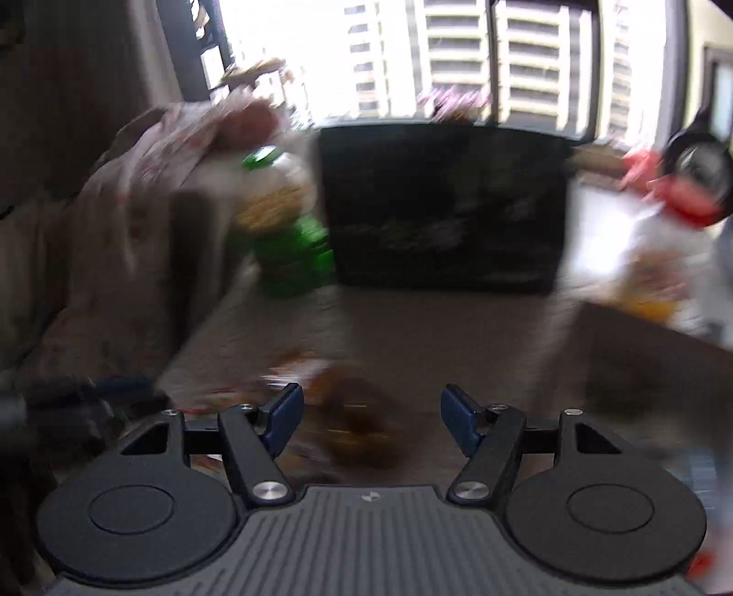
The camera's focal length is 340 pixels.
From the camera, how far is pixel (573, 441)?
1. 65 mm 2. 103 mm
1
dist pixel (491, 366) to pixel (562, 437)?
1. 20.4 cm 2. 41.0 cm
1
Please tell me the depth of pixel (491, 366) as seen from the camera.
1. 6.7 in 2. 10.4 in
2
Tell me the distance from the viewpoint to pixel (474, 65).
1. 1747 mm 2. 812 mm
1
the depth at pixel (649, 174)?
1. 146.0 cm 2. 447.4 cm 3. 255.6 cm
1
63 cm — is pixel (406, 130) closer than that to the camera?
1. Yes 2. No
1
